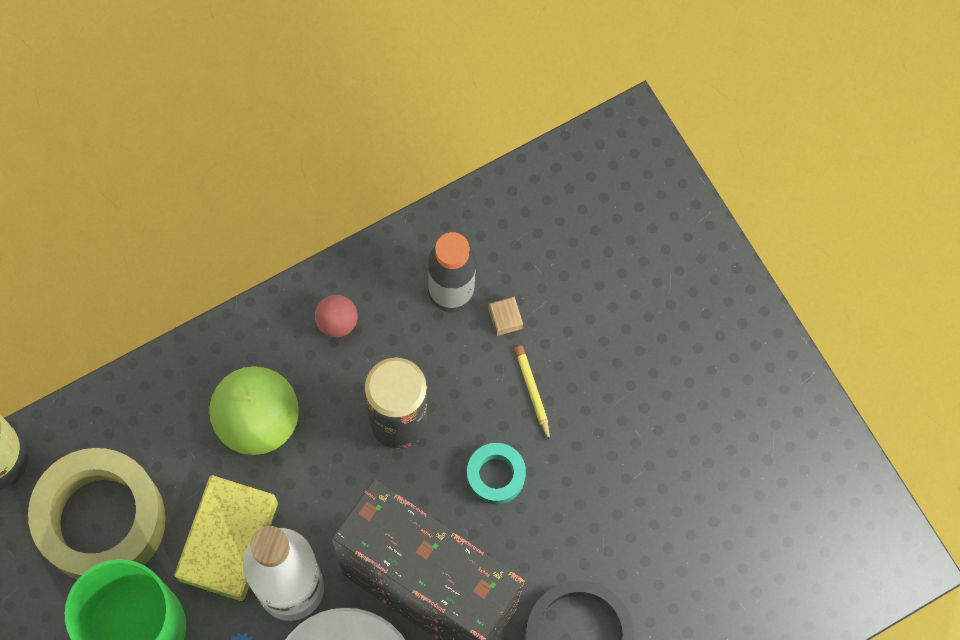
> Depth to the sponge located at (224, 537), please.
1.66 m
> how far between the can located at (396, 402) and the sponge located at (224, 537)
0.21 m
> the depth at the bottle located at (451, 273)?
1.67 m
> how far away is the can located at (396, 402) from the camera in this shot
1.60 m
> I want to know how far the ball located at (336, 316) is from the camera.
1.72 m
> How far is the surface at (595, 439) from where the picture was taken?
1.73 m
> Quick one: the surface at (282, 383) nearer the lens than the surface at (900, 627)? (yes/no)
yes
